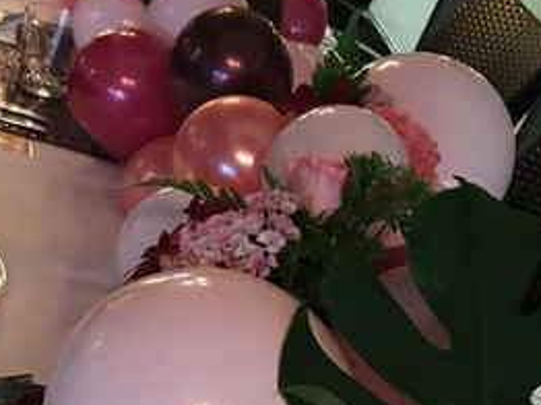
Q: Could you tell me the width of the burgundy balloon seen at (122, 91)? No need to be exact.
A: 0.1 metres.
